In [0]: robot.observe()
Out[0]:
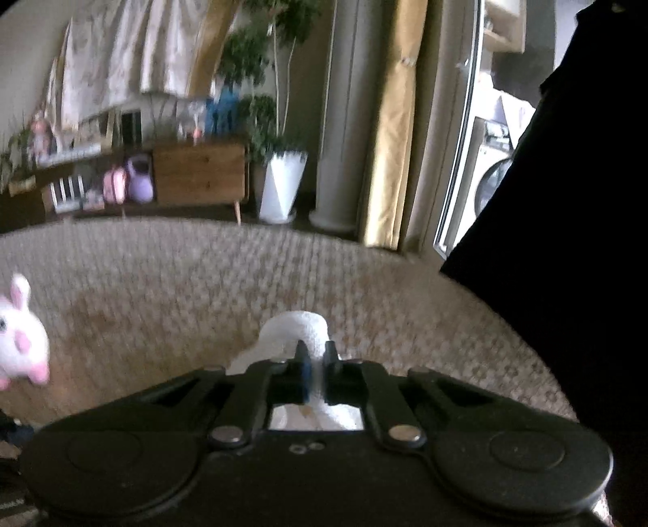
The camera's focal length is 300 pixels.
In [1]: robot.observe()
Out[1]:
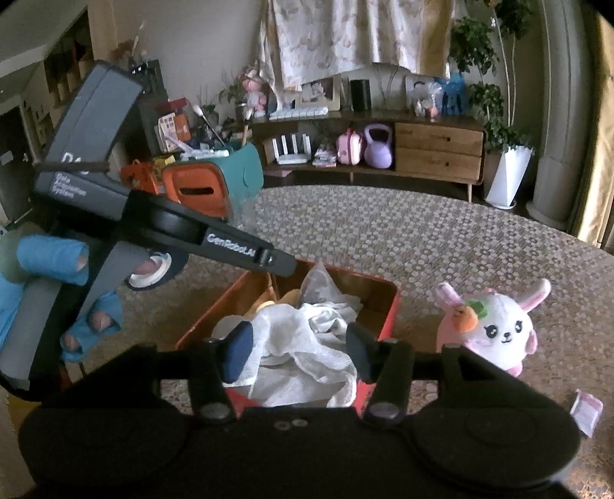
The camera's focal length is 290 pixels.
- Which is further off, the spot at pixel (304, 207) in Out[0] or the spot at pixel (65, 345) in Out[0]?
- The spot at pixel (304, 207) in Out[0].
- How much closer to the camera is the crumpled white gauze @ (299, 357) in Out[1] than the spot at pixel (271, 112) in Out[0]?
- 122.0 cm.
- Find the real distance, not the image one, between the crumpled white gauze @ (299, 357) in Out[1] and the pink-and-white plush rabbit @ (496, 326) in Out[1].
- 18.0 cm.
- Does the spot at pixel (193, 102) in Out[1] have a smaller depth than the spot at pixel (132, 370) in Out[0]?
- Nope.
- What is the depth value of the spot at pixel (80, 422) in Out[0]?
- 4.7 cm.
